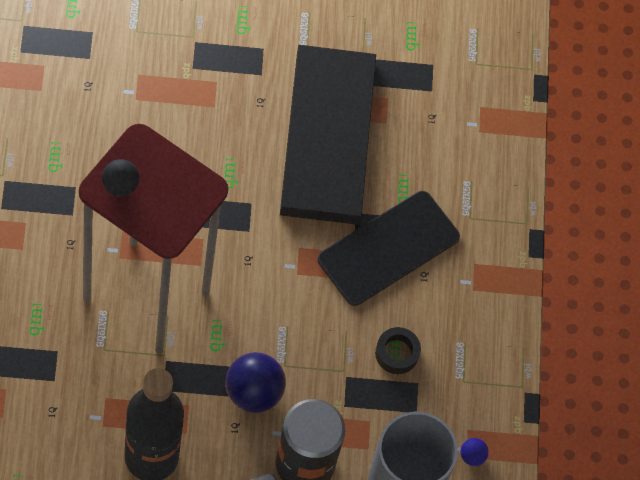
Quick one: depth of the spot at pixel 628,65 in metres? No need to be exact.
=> 3.9 meters
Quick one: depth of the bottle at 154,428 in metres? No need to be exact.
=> 2.6 meters
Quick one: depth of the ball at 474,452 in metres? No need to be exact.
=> 2.8 meters
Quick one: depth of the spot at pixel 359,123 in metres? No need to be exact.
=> 3.0 meters
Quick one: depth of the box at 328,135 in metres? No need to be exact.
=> 2.9 meters
